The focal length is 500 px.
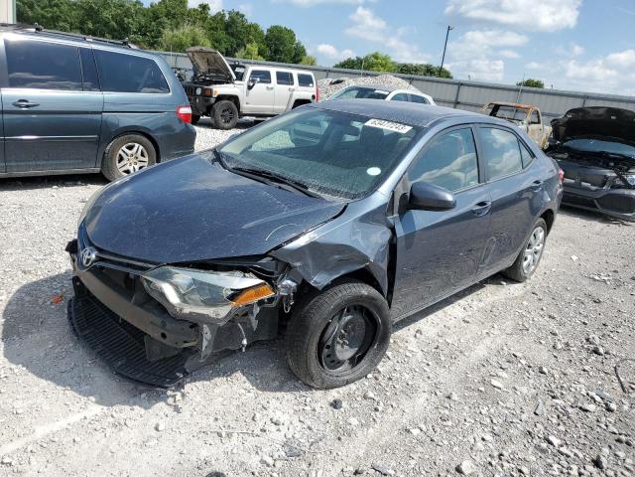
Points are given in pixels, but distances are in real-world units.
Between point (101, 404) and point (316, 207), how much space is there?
1.57 metres

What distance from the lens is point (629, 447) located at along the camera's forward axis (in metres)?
2.84

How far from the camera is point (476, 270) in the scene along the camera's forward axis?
3.99 meters

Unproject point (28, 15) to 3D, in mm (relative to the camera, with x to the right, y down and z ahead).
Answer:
(-43988, -33877, 75500)

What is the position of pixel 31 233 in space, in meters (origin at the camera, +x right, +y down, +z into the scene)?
(-2.74, -0.05, 4.75)

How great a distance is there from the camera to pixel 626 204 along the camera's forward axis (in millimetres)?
7973

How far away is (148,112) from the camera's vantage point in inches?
255

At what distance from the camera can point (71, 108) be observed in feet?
19.1

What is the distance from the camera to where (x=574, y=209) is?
912 cm

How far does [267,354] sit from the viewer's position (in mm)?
3229

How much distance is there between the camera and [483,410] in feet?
9.91

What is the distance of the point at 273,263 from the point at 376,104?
1.99 meters

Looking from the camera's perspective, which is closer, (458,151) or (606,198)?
(458,151)

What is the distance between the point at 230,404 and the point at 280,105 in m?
13.4

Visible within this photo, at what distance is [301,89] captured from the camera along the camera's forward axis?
15.6 meters

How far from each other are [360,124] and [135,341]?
2109 mm

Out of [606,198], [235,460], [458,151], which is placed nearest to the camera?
[235,460]

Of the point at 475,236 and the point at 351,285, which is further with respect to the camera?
the point at 475,236

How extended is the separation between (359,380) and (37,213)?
4.07 meters

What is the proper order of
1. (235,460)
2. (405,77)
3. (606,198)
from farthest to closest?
(405,77) > (606,198) > (235,460)

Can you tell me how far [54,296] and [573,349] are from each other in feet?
13.0

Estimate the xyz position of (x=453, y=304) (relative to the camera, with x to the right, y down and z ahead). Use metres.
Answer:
(1.22, 0.59, 4.44)

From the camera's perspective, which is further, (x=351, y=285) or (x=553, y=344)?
(x=553, y=344)
